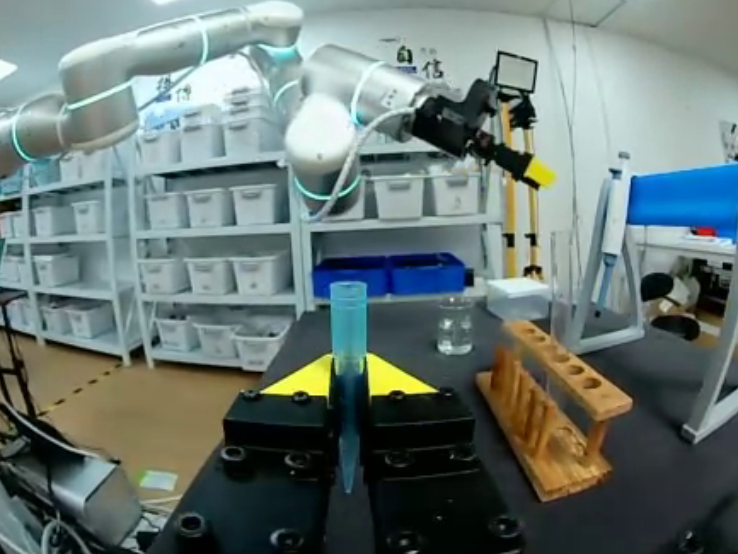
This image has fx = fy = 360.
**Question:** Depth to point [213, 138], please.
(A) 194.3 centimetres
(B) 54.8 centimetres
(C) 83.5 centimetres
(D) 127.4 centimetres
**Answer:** A

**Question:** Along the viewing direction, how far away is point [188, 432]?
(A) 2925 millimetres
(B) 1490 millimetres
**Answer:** B

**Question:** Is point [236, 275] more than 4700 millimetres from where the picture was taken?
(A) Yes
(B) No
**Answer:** B

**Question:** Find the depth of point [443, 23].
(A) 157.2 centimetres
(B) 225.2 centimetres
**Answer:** B

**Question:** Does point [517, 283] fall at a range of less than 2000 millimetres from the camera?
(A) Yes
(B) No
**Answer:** A

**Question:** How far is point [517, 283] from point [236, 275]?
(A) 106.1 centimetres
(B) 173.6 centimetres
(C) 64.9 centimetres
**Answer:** B

